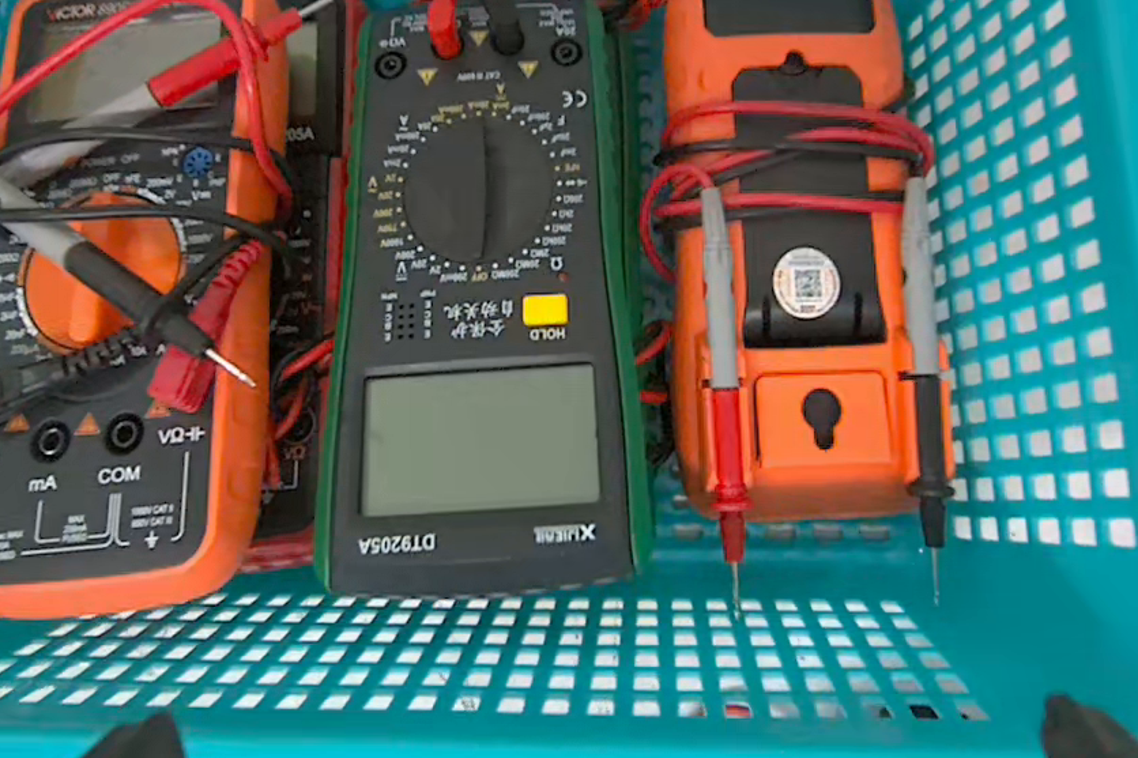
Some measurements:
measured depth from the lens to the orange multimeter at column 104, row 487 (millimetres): 231
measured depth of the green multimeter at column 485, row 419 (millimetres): 245
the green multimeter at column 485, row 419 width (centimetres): 8.4
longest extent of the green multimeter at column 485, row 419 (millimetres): 164
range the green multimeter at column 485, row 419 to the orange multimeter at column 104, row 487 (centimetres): 9.7
